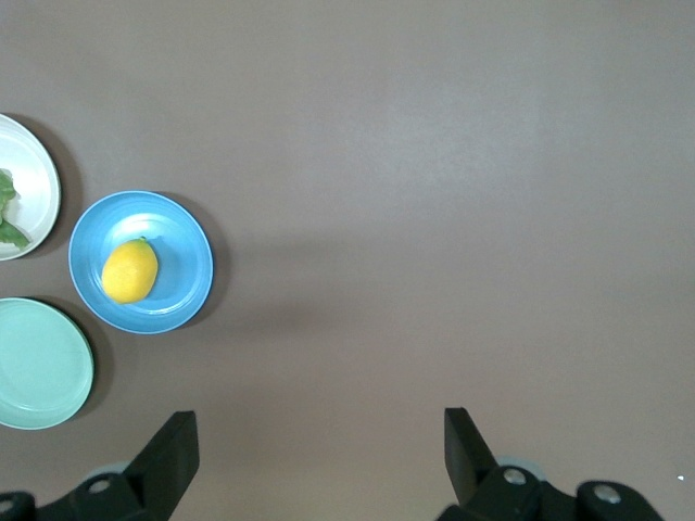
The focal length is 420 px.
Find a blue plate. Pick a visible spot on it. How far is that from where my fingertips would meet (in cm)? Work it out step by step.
Where the fingertips would meet: at (322, 415), depth ≈ 16.4 cm
Blue plate: at (124, 216), depth ≈ 57.1 cm
Ahead = object depth - fingertip depth = 57.1 - 16.4 = 40.7 cm
Right of the fingertips ≈ -29.8 cm
Down from the fingertips ≈ -12.2 cm
Distance = √(ahead² + right² + down²) = √(40.7² + (-29.8)² + (-12.2)²) = 51.9 cm
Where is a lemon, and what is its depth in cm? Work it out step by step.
Pixel: (128, 274)
Edge pixels: (102, 286), (156, 259)
Apparent size = √((156 - 102)² + (286 - 259)²) = 60 px
Actual size ≈ 7.2 cm
Distance = focal length · actual size / apparent size = 420 · 7.2 / 60 = 50.4 cm
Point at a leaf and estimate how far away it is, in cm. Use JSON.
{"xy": [11, 233], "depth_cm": 57.0}
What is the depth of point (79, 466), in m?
0.642
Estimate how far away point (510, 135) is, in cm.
55.1
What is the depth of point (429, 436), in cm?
62.0
